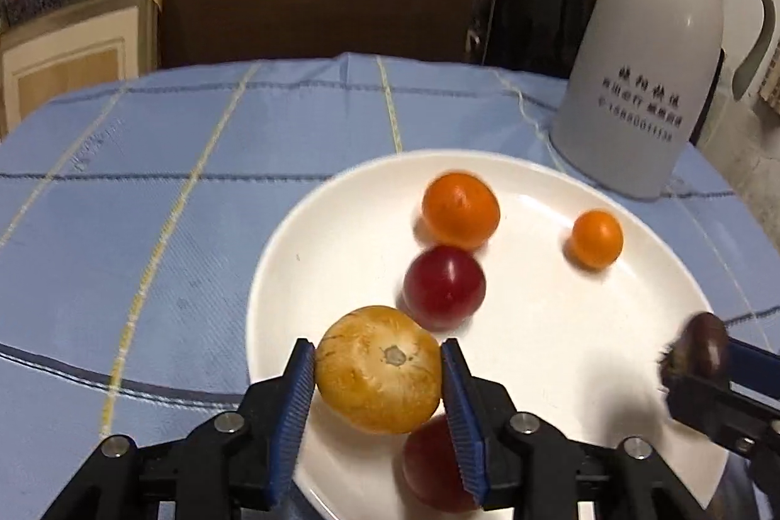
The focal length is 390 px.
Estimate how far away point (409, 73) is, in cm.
42.8
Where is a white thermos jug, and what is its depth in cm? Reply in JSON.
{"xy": [648, 54], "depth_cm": 22.4}
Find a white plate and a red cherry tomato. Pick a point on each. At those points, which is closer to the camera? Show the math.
White plate: at (571, 341), depth ≈ 18.6 cm
Red cherry tomato: at (445, 281), depth ≈ 16.3 cm
Depths: 16.3 < 18.6
Answer: red cherry tomato
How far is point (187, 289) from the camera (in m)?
0.19
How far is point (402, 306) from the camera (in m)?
0.19
